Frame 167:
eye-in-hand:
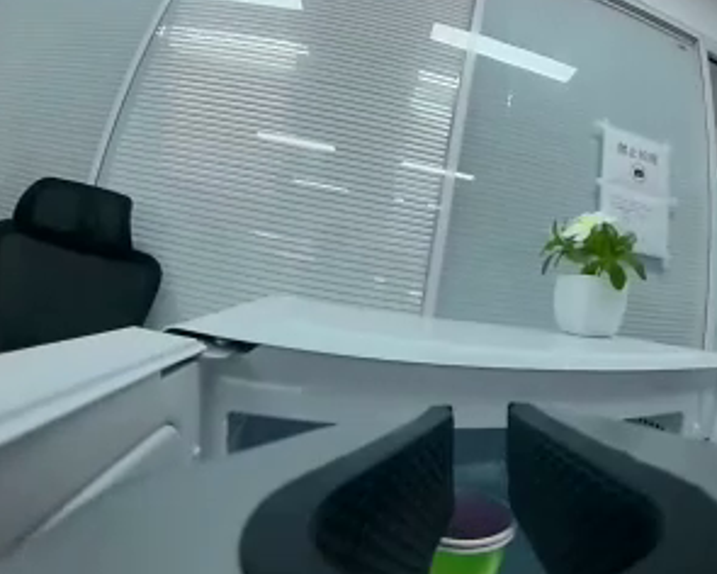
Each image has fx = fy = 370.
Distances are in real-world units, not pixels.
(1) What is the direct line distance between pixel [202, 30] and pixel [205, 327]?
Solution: 1303 millimeters
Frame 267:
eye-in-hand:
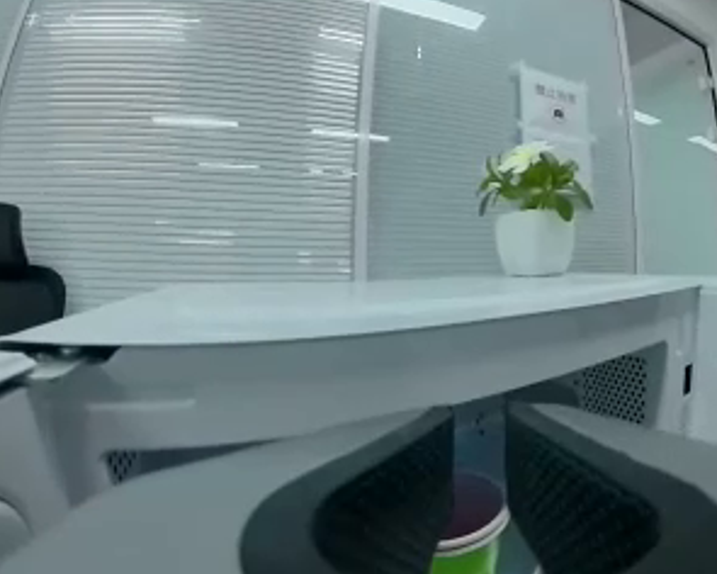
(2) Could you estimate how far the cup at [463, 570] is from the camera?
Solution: 166 millimeters
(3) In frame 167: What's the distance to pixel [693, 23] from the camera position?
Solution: 972 millimeters
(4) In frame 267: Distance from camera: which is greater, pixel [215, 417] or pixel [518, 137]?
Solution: Pixel [518, 137]
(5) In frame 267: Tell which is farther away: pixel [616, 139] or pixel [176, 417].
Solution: Pixel [616, 139]
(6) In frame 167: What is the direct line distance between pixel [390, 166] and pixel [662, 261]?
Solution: 1035 millimeters
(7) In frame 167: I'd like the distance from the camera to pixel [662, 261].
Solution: 1014 millimeters
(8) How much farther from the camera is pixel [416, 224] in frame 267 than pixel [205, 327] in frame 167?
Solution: 854 millimeters
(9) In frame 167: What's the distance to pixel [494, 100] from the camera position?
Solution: 1033 millimeters
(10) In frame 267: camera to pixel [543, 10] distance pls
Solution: 1049 millimeters
